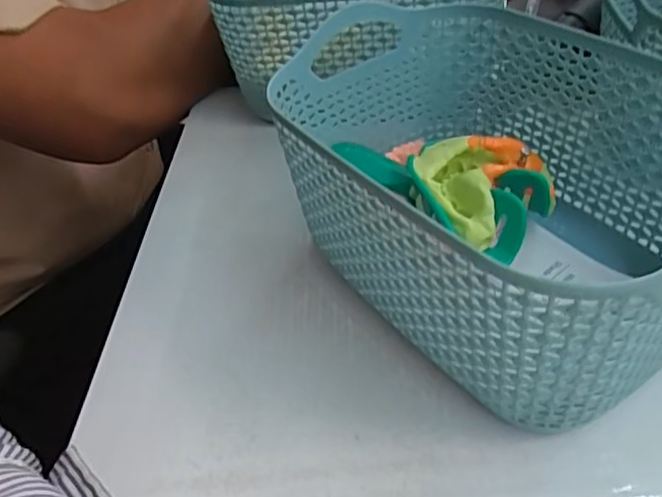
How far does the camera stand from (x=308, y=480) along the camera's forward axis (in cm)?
20.5

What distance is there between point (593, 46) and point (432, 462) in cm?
16.5

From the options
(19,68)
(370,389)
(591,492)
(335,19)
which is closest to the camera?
(591,492)

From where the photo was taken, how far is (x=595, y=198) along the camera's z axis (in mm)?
258

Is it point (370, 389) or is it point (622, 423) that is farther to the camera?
point (370, 389)

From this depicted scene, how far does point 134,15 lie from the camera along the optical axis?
14.07 inches

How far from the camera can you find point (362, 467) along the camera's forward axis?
0.673 feet

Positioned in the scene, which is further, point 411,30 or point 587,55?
point 411,30

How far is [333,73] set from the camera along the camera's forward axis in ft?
0.83

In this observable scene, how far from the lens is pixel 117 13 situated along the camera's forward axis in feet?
1.17

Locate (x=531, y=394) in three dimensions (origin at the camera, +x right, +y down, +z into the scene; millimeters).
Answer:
(60, 43, 179)

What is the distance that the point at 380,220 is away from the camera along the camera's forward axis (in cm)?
18.8

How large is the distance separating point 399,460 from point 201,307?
0.11 m

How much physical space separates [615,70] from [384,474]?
0.558 feet

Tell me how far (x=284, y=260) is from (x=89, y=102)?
0.554ft

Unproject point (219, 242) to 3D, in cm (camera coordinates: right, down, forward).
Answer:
(-5.5, -0.3, 30.3)

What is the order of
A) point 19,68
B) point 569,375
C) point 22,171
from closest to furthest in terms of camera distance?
point 569,375, point 19,68, point 22,171

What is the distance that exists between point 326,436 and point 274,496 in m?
0.03

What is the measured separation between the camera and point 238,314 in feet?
0.87

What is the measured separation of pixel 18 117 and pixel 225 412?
24.8 cm

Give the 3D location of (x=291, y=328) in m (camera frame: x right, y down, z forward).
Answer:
(-0.017, 0.033, 0.257)

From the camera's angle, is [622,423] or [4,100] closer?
[622,423]

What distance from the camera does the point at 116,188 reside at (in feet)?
1.91
